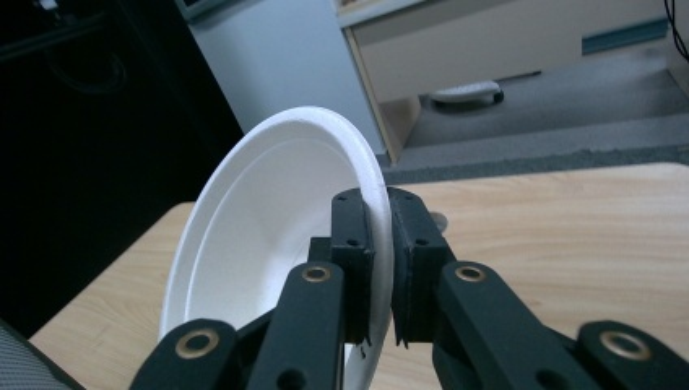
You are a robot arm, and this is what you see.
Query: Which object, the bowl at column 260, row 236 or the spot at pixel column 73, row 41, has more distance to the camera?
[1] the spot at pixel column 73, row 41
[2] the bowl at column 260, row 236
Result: [1]
